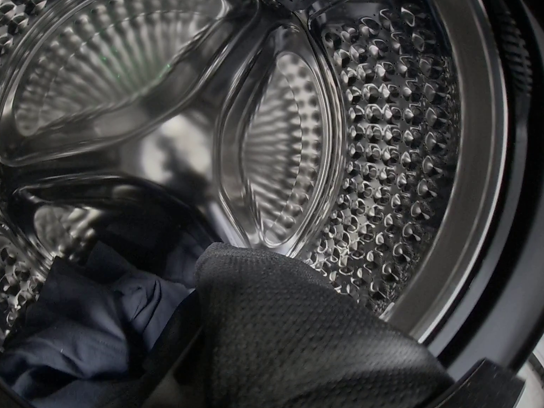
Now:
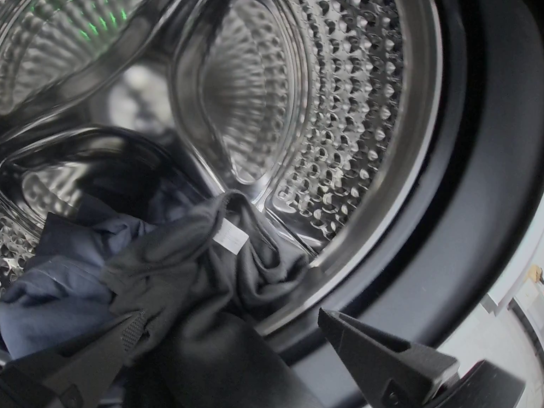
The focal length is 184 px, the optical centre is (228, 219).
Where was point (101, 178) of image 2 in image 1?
[117, 225]
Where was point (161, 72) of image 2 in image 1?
[202, 125]
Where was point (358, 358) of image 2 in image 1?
on the gripper
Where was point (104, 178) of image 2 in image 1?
[120, 225]
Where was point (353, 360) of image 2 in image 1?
on the gripper
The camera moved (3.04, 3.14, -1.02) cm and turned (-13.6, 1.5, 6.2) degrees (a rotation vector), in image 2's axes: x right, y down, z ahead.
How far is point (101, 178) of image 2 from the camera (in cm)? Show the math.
Same point in image 1: (117, 225)
Lens distortion: too large to triangulate
Estimated depth: about 24.5 cm
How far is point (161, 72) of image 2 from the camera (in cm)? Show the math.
Same point in image 1: (202, 125)
Lens distortion: too large to triangulate
Estimated depth: about 16.6 cm
